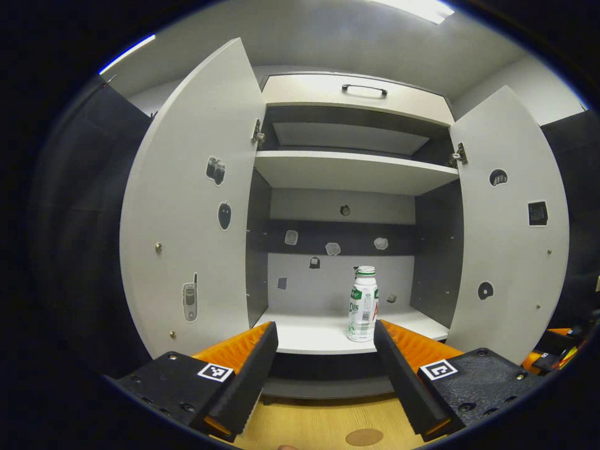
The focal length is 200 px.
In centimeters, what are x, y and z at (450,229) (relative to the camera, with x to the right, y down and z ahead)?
(37.3, 1.0, 39.4)

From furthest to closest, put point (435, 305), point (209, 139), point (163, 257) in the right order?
point (435, 305) → point (209, 139) → point (163, 257)

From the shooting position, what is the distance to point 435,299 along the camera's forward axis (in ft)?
1.396

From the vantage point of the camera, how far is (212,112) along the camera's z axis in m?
0.191

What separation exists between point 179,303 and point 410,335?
8.07 inches

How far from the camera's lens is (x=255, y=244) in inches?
19.03

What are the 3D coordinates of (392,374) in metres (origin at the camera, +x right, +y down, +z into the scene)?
(0.048, 0.095, 0.072)

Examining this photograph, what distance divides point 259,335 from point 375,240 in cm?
55.9

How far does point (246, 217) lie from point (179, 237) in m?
0.197

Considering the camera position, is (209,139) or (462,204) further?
(462,204)

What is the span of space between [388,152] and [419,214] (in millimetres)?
275

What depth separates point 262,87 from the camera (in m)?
0.386

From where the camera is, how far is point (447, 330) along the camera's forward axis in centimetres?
32.4

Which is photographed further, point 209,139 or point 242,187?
point 242,187

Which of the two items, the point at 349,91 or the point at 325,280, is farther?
the point at 325,280

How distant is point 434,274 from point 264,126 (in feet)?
2.054

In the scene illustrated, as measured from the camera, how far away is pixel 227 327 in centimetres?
25.7

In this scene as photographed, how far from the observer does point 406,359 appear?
0.072 m

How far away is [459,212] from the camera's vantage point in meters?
0.358

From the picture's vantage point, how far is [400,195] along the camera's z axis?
0.609 m

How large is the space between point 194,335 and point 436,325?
553mm

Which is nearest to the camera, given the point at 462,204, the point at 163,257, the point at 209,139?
the point at 163,257

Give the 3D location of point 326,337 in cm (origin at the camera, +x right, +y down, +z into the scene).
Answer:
(5.4, 30.2, 39.8)
